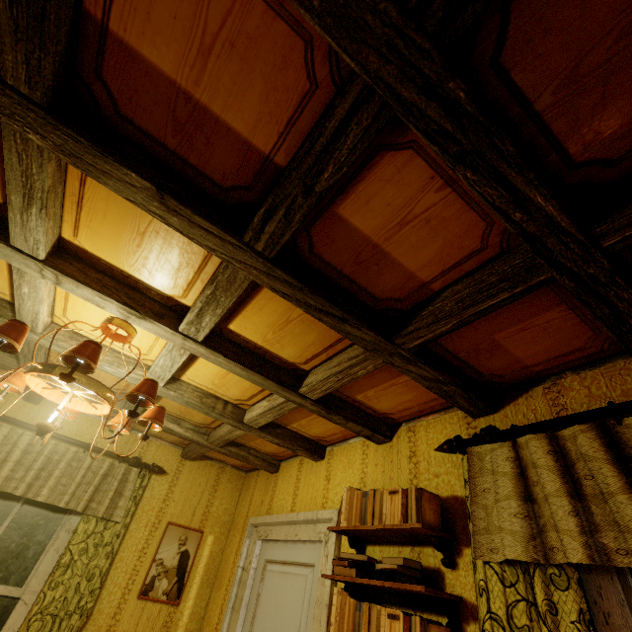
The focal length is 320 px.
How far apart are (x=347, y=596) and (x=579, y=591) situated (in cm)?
116

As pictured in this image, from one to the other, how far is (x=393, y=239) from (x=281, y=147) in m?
0.54

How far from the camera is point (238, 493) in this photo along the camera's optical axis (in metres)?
4.02

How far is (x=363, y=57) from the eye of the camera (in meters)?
0.78

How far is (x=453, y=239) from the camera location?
1236 millimetres

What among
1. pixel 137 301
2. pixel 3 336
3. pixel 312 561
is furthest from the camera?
pixel 312 561

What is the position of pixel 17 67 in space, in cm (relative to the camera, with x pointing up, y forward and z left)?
(74, 94, 89)

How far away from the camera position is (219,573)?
11.4 feet

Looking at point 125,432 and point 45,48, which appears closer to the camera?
point 45,48

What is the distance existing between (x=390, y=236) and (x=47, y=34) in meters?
1.20

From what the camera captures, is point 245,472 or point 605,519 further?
point 245,472

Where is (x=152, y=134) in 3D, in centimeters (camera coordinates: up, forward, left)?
(65, 113, 59)

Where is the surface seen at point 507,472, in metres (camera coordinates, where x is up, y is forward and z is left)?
(-0.73, 1.47, -0.89)

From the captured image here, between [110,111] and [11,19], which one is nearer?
[11,19]

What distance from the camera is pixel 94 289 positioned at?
65.2 inches

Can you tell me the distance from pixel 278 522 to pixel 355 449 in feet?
3.60

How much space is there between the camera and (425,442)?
218 centimetres

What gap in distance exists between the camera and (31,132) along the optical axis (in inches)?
42.2

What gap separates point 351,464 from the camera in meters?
2.66

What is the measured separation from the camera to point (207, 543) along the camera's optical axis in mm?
3580

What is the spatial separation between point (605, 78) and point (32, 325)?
2969 mm

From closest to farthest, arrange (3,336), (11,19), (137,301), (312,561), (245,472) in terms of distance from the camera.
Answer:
(11,19), (3,336), (137,301), (312,561), (245,472)

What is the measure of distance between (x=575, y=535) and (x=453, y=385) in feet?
2.45
